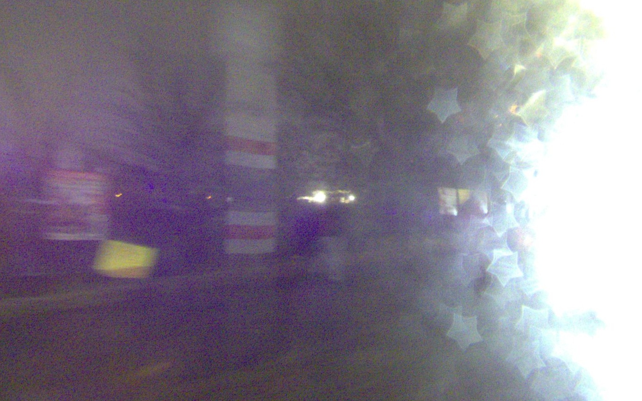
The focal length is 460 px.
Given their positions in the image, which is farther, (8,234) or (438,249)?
(438,249)

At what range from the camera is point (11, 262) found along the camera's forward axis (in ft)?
26.6

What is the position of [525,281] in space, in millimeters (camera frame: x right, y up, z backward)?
(3706, -1403, -7983)

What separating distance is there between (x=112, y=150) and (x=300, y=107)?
690 centimetres

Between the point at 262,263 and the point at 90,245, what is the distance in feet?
14.2

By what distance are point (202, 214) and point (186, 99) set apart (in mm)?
2427

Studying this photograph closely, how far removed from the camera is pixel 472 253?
39.8 feet

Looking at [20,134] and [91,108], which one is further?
[91,108]

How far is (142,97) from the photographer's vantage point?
8.65 m

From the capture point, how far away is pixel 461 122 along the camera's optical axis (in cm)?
1347

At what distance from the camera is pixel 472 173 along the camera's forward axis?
16.1 meters

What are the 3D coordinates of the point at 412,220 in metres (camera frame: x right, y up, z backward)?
(2.60, -0.56, -12.73)

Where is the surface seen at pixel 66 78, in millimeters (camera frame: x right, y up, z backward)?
(-5107, 2369, -9644)

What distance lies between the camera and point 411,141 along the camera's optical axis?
44.2 feet

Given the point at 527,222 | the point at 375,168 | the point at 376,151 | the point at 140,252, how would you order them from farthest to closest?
the point at 527,222 > the point at 376,151 > the point at 375,168 > the point at 140,252

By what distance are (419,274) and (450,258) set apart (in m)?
2.84

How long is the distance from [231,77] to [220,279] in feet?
16.1

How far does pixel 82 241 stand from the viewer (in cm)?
956

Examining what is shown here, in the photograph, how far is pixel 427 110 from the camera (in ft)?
40.7

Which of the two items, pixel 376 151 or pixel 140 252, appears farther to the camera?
pixel 376 151

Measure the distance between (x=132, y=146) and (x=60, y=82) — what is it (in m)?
2.28

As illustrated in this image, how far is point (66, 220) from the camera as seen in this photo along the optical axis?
8.35m

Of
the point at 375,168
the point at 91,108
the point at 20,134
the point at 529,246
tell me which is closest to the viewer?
the point at 20,134
